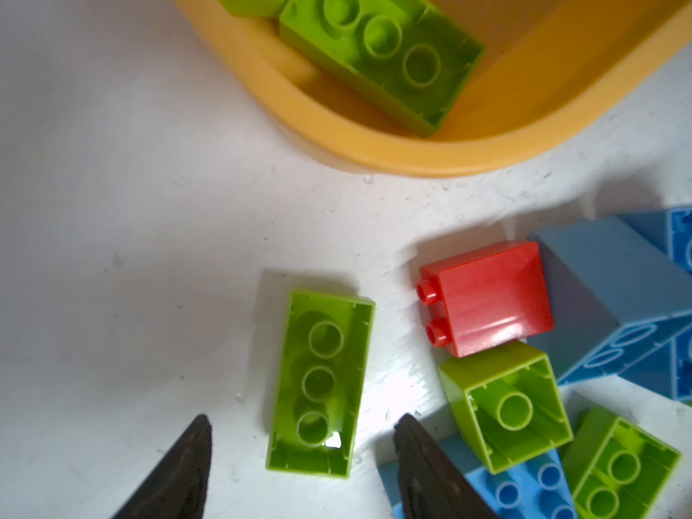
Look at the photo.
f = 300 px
Q: If you cropped inward from the right edge of this photo, which would be cut off first, the long green brick at [326, 340] or the blue lego at [625, 299]?
A: the long green brick
B: the blue lego
A: B
Q: In this frame rotated by 180 degrees, is the blue lego at [625, 299] to the right or left of the long green brick at [326, 340]?
A: left
B: right
A: A
